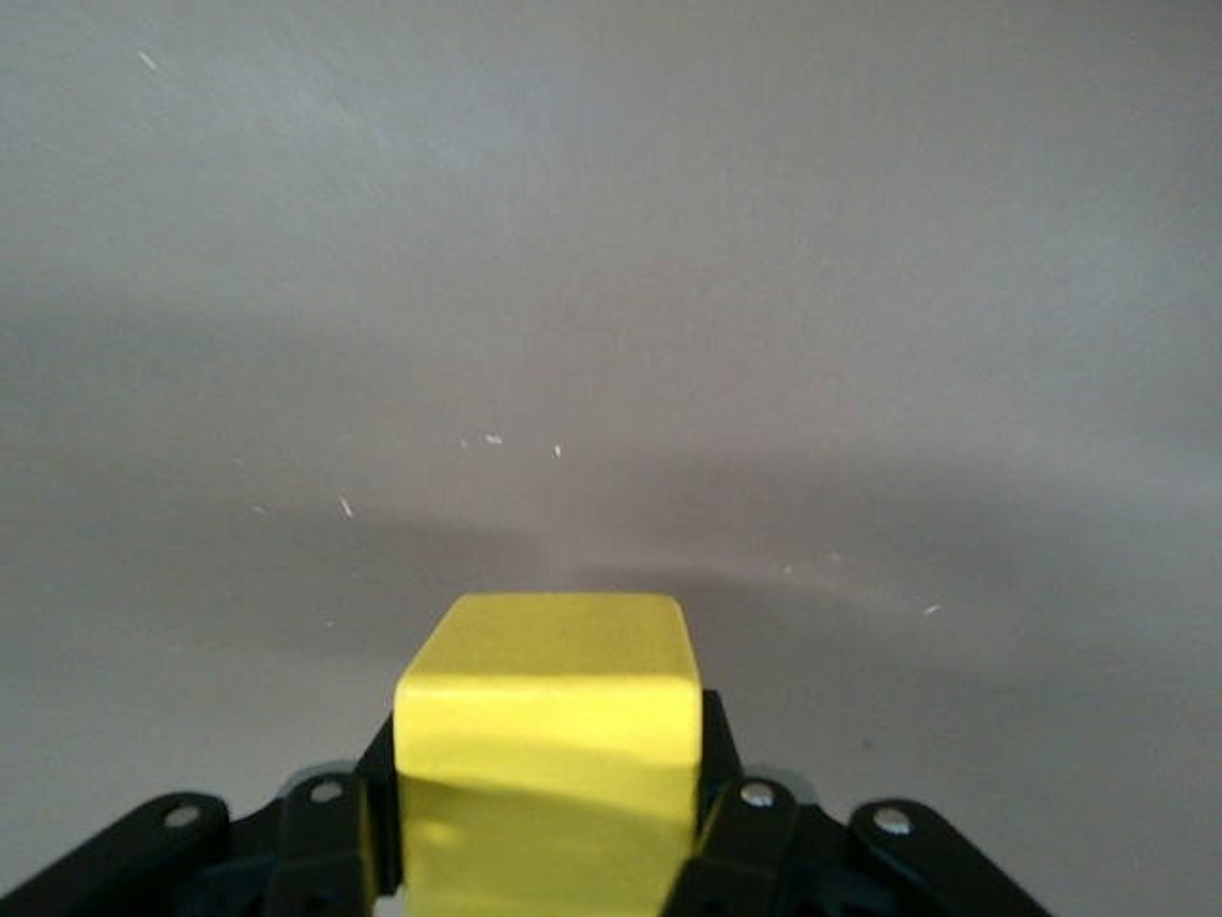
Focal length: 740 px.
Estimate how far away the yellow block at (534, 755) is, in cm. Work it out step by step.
Real size ≈ 5.0 cm
Endpoints: (396, 755), (699, 755)
Apparent size = 699 - 396 = 303 px
Depth = focal length · real size / apparent size = 740 · 5.0 / 303 = 12.2 cm
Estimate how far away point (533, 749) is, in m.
0.120
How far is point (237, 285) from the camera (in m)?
0.230
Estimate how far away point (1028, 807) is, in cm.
25.3
